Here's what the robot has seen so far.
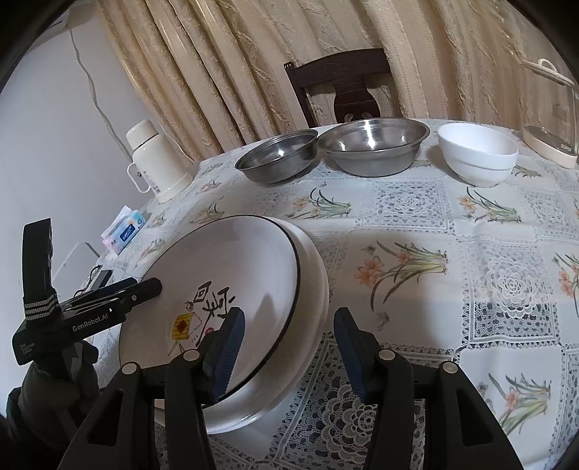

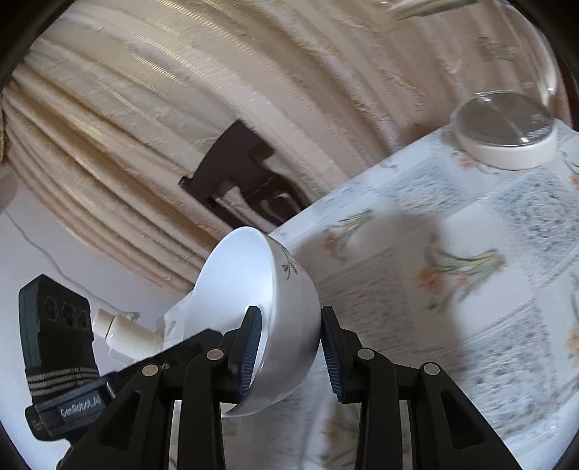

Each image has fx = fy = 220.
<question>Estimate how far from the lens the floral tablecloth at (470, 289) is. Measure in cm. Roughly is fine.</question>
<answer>about 13 centimetres</answer>
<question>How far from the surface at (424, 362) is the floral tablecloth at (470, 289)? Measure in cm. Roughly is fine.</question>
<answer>about 7 centimetres</answer>
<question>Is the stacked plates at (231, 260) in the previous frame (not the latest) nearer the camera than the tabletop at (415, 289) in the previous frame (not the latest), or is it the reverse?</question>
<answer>the tabletop</answer>
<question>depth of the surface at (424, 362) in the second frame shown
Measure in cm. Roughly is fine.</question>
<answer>about 13 centimetres</answer>
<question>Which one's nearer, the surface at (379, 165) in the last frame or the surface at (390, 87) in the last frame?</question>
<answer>the surface at (379, 165) in the last frame</answer>
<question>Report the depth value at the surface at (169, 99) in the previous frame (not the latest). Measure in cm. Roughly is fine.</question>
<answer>about 82 centimetres</answer>
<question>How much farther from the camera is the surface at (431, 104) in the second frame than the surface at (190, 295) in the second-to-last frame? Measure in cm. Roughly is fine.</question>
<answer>20 centimetres</answer>
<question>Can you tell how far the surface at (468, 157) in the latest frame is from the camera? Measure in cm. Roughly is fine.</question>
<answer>about 18 centimetres</answer>
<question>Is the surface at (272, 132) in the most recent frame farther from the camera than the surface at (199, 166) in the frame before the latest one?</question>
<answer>no</answer>
